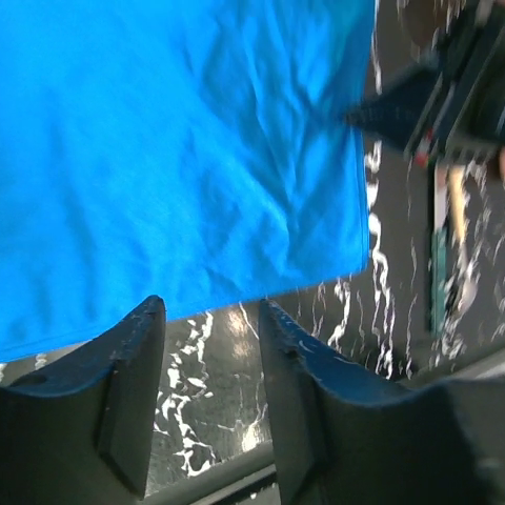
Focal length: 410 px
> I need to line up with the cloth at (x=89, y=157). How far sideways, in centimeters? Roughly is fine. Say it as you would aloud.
left eight centimetres
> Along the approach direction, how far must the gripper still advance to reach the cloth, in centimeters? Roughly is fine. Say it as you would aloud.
thirteen centimetres
